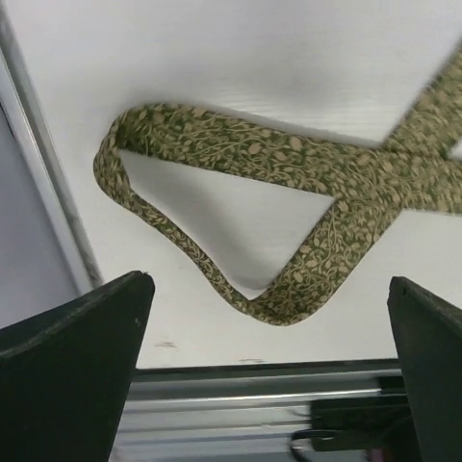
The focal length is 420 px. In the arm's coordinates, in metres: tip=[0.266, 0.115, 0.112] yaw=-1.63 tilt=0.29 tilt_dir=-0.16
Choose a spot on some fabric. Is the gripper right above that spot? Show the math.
Fabric: pixel (399, 177)
Where the gripper would land: (270, 161)
Gap right in the image ≈ 0.076 m
Gap up in the image ≈ -0.011 m
Image right, in the arm's axes = (cos(yaw), sin(yaw)) = (cos(-1.63), sin(-1.63)) = (-0.059, -0.998)
Image up, in the arm's axes = (-sin(yaw), cos(yaw)) = (0.998, -0.059)
Move = gap right * image right + gap up * image up = 0.076 * (-0.059, -0.998) + (-0.011) * (0.998, -0.059) = (-0.015, -0.075) m
Goal = tip + move = (0.266, 0.115) + (-0.015, -0.075) = (0.251, 0.040) m
Length of the move = sqrt((-0.015)^2 + (-0.075)^2) = 0.076 m
Lined up (within 0.02 m)? 0.076 >= 0.02, so no
